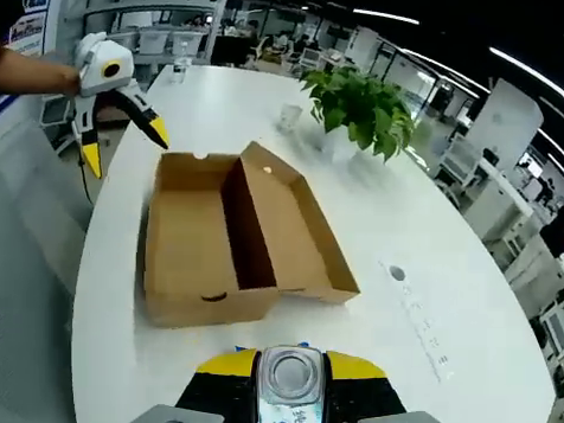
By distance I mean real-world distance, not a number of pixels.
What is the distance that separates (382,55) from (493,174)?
433.2 cm

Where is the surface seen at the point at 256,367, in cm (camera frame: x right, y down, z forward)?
(-1.1, 6.4, 8.9)

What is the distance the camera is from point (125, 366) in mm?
224

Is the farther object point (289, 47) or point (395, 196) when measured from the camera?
point (289, 47)

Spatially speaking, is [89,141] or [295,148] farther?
[295,148]

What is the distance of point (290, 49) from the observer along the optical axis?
5146 millimetres

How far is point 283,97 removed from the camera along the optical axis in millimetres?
1192

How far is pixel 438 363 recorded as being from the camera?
1.117 ft

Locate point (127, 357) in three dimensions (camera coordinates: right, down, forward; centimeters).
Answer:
(-20.0, 17.9, 23.5)

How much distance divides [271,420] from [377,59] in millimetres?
6749

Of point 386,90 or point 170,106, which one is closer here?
point 386,90

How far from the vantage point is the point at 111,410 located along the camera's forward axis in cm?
17.4

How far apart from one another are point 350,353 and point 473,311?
0.41 meters

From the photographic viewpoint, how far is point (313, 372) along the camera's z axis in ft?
0.30

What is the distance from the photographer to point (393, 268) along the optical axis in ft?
1.63

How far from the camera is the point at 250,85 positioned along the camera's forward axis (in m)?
1.23

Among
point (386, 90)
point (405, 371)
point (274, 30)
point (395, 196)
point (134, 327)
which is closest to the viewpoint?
point (134, 327)

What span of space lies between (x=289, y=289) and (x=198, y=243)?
0.19m

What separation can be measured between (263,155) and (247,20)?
616.6 cm

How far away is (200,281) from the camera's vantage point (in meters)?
0.35

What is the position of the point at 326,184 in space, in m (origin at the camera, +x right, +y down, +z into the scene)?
(0.118, -0.073, 0.661)

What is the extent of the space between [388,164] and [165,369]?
971 millimetres

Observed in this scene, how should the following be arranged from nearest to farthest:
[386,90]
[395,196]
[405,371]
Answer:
[405,371] < [386,90] < [395,196]
